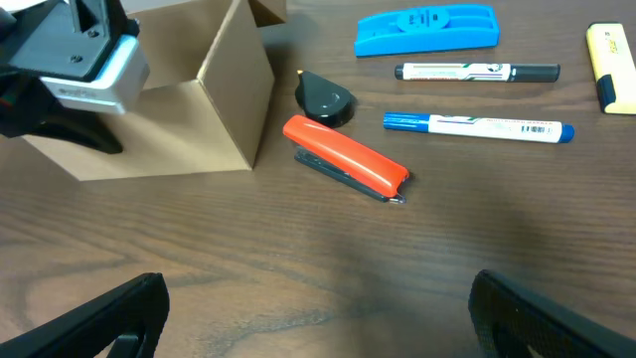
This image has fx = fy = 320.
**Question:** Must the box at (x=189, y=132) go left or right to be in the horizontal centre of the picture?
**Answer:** right

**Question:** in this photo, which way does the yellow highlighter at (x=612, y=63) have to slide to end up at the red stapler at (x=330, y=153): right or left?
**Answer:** left

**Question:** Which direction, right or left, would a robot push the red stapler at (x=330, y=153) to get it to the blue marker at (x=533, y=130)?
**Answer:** right

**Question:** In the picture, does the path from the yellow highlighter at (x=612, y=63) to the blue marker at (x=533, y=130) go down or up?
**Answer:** down

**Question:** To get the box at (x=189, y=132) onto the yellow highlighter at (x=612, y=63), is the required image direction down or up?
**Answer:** up

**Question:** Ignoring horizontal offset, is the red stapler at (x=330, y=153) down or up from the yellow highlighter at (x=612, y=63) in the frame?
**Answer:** down

